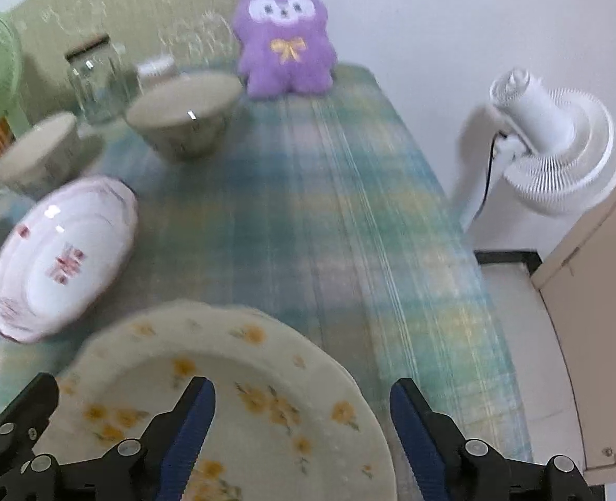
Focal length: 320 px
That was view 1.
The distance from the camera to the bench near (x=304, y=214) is 276 millimeters.
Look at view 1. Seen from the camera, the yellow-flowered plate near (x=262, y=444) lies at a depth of 151 millimeters.
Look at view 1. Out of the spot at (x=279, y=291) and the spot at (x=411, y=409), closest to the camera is the spot at (x=411, y=409).
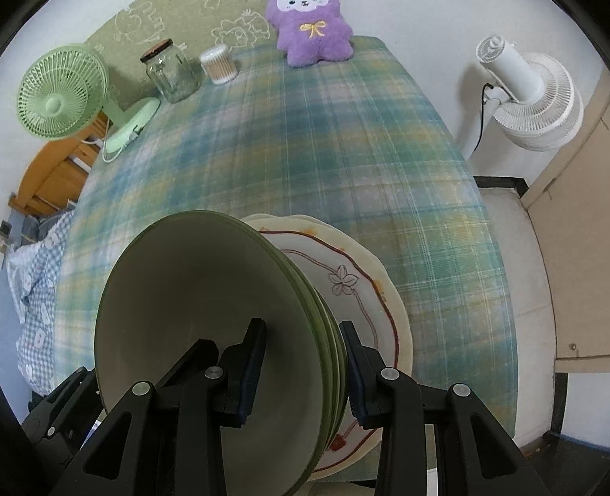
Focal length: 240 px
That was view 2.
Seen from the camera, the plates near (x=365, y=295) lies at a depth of 146 millimeters.
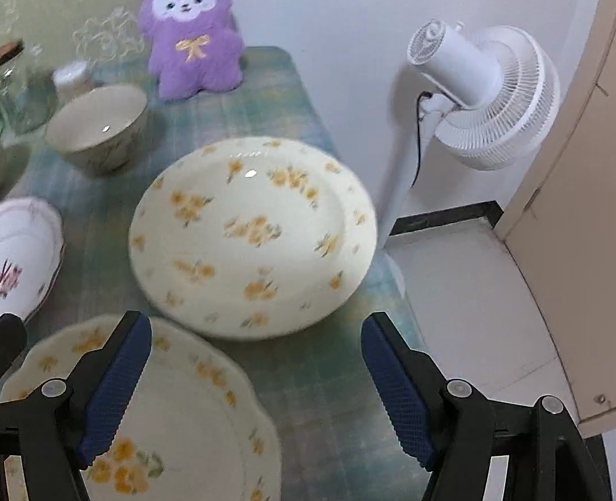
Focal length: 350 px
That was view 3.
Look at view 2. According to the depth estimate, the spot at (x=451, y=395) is 60 millimeters from the camera.
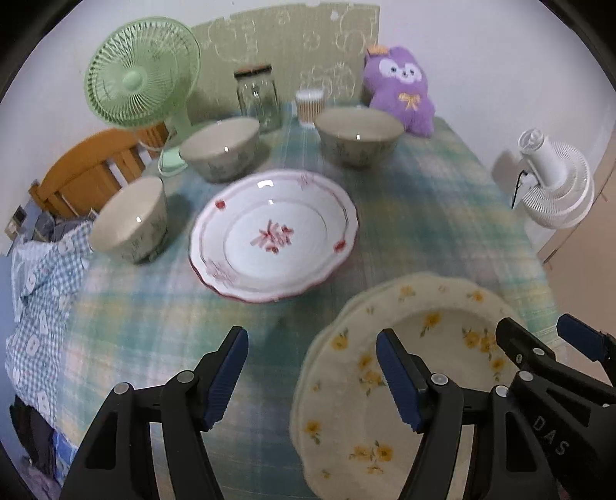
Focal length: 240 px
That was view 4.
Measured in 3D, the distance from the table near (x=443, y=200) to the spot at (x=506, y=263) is 121 millimeters.
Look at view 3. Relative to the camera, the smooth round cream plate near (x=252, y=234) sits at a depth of 307 millimeters.
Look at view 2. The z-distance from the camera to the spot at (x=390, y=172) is 236 millimeters.
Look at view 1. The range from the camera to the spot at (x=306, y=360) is 155 millimeters.
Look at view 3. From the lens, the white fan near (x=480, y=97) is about 506 millimeters away.
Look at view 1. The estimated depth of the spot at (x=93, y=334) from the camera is 203 millimeters.
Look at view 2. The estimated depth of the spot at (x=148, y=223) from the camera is 276 millimeters.
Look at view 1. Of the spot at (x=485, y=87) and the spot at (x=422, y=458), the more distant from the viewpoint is the spot at (x=485, y=87).
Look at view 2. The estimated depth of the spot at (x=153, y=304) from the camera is 114 millimeters.
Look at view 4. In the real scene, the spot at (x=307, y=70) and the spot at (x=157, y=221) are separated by 455 millimeters, point to point.
